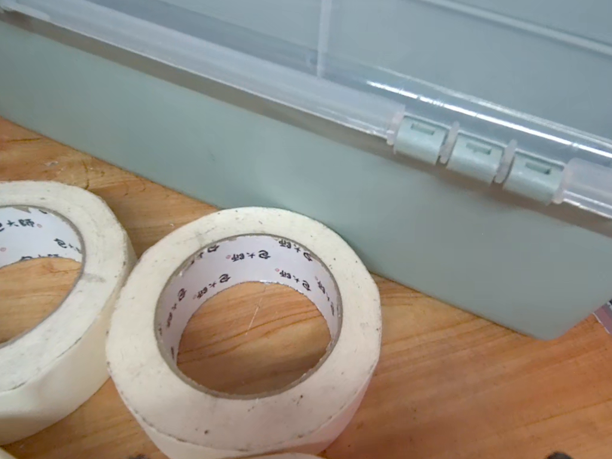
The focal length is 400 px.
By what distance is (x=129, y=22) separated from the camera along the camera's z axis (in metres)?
0.178

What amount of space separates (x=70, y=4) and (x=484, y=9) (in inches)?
6.63

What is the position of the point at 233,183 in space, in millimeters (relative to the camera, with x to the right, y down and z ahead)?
(-38, -23, 230)

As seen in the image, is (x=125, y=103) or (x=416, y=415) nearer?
(x=416, y=415)

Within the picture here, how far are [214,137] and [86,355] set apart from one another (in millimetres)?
107

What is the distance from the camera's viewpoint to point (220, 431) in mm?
147

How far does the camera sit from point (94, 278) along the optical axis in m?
0.190

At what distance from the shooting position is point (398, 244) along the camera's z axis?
200 millimetres

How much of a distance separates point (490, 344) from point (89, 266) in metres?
0.206

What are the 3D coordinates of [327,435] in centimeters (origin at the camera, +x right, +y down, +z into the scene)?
(0.9, 7.7, 15.7)

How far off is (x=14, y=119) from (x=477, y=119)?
12.26 inches

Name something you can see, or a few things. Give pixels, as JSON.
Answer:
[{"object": "clear lid", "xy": [263, 0]}]

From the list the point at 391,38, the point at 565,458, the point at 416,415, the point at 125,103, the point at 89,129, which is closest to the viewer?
the point at 565,458

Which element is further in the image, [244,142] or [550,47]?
[244,142]

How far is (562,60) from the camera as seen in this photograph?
12.1cm

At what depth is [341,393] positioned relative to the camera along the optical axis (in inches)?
6.17

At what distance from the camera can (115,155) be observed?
0.271 m

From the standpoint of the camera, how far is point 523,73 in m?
0.128
